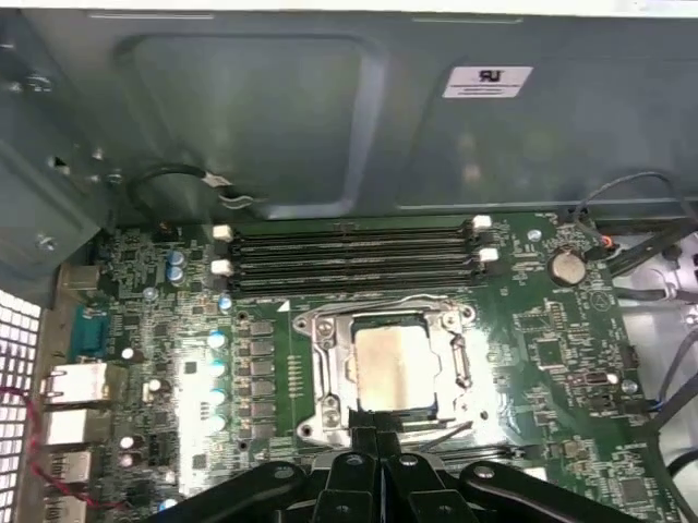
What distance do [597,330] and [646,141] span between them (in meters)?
0.109

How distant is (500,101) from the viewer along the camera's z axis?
0.176 meters

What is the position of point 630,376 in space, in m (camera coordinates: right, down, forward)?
(0.163, 0.063, 0.246)

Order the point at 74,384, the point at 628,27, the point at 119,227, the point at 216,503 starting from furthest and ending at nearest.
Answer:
the point at 119,227, the point at 74,384, the point at 628,27, the point at 216,503

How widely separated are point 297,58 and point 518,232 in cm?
18.2

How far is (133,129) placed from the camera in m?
0.177

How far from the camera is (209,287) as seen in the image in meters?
0.237

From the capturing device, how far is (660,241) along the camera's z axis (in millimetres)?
284

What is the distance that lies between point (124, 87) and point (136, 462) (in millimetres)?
166

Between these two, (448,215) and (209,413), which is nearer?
(209,413)

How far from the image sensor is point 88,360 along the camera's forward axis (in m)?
0.221

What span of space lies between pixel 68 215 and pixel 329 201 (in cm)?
13.1

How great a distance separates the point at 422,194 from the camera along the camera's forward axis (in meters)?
0.249

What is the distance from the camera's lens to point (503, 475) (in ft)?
0.348

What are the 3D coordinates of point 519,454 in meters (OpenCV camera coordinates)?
(0.090, 0.098, 0.225)

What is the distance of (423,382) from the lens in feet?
0.748

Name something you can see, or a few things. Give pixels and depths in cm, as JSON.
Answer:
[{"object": "green motherboard", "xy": [545, 350], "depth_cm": 24.7}, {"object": "case wall", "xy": [273, 109], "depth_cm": 17.5}, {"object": "cpu", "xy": [393, 365], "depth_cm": 22.9}, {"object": "metal-framed socket", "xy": [327, 376], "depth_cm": 22.7}]

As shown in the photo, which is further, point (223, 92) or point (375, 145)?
point (375, 145)
